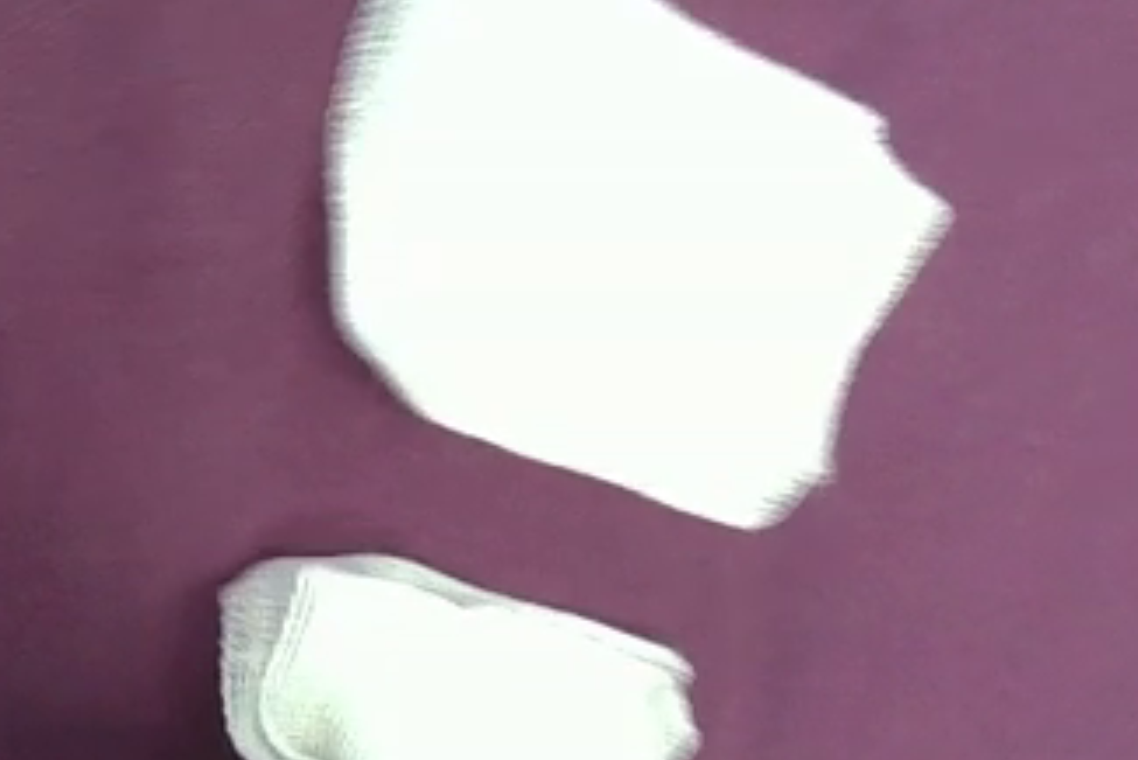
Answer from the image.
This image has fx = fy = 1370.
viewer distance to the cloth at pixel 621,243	0.147 meters
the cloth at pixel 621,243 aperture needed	0.048 meters
